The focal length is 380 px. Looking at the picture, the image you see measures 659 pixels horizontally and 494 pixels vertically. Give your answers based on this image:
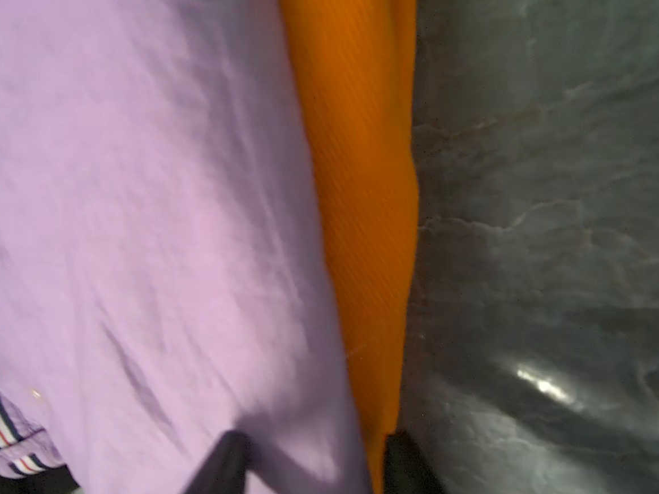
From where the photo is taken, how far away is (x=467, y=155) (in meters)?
0.093

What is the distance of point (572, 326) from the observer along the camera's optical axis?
3.40 inches

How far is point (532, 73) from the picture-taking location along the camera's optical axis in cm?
8.1

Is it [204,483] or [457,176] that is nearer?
[204,483]

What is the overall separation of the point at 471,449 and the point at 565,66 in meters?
0.092

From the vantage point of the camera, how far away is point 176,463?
110mm

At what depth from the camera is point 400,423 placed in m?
0.125

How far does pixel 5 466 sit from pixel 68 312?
11.19 inches

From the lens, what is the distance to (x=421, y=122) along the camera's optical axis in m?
0.099

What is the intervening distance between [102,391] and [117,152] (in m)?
0.082

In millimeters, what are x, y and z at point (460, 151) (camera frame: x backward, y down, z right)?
(-94, -22, 31)

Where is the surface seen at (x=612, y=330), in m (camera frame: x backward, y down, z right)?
(-0.082, 0.016, 0.058)

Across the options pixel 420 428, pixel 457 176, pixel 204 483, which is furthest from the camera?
pixel 420 428

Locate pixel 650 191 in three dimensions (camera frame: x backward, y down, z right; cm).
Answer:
(-7.3, -0.9, 5.9)

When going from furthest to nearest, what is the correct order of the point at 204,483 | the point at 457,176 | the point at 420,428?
the point at 420,428, the point at 457,176, the point at 204,483

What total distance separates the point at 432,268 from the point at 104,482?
5.47 inches

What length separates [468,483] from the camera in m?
0.113

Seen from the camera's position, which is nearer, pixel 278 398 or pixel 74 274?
pixel 278 398

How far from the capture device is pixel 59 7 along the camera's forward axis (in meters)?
0.065

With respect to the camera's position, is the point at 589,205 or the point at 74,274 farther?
the point at 74,274

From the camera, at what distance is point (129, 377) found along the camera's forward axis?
109 mm

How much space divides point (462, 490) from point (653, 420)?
5.5cm
